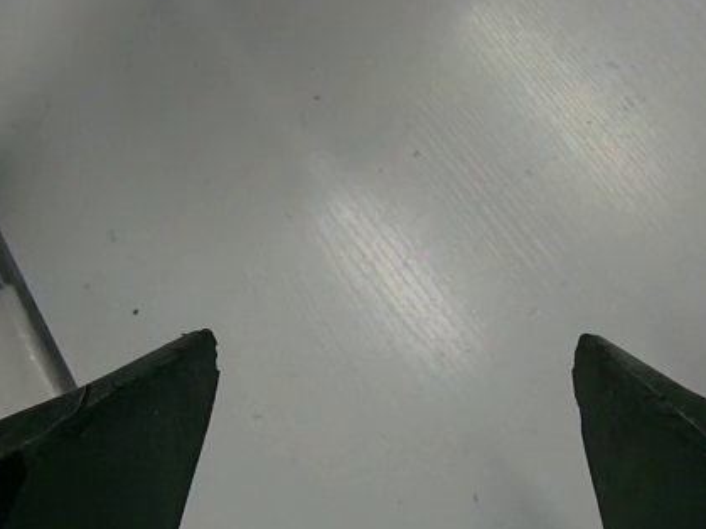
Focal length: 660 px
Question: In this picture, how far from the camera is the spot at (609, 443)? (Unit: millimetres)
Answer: 119 mm

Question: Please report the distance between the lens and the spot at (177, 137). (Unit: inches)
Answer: 17.4 in

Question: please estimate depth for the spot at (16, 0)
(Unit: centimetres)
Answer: 52.5 cm

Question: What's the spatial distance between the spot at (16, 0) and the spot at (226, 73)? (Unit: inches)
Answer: 8.5 in

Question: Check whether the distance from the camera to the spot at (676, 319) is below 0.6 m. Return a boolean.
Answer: true

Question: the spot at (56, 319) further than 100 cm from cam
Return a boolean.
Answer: false

